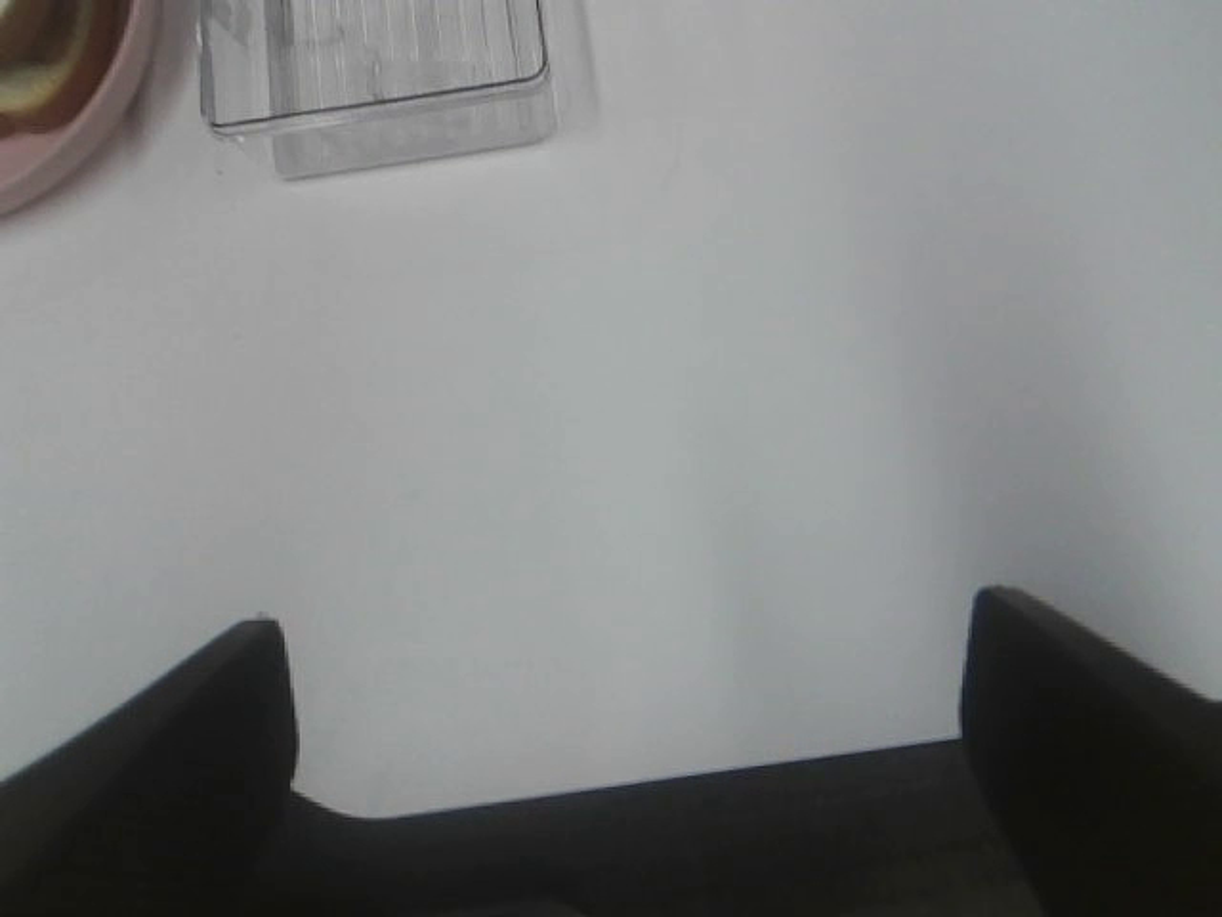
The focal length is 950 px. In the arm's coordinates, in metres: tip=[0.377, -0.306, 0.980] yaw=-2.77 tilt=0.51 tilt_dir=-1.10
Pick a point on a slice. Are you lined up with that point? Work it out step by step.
Slice: pixel (48, 86)
Going straight down, the gripper lands at: (632, 601)
Gap right in the image ≈ -0.240 m
Gap up in the image ≈ 0.207 m
Image right, in the arm's axes = (cos(yaw), sin(yaw)) = (cos(-2.77), sin(-2.77)) = (-0.932, -0.363)
Image up, in the arm's axes = (-sin(yaw), cos(yaw)) = (0.363, -0.932)
Move = gap right * image right + gap up * image up = -0.240 * (-0.932, -0.363) + 0.207 * (0.363, -0.932) = (0.299, -0.106) m
Goal = tip + move = (0.377, -0.306) + (0.299, -0.106) = (0.676, -0.412) m
Distance to move = sqrt(0.299^2 + (-0.106)^2) = 0.317 m
Lined up (within 0.02 m)? 0.317 >= 0.02, so no
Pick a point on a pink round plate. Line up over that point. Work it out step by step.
Pink round plate: pixel (35, 161)
Going straight down, the gripper lands at: (632, 601)
Gap right in the image ≈ -0.238 m
Gap up in the image ≈ 0.172 m
Image right, in the arm's axes = (cos(yaw), sin(yaw)) = (cos(-2.77), sin(-2.77)) = (-0.932, -0.363)
Image up, in the arm's axes = (-sin(yaw), cos(yaw)) = (0.363, -0.932)
Move = gap right * image right + gap up * image up = -0.238 * (-0.932, -0.363) + 0.172 * (0.363, -0.932) = (0.284, -0.074) m
Goal = tip + move = (0.377, -0.306) + (0.284, -0.074) = (0.661, -0.380) m
Distance to move = sqrt(0.284^2 + (-0.074)^2) = 0.293 m
Already lined up (within 0.02 m)? 0.293 >= 0.02, so no
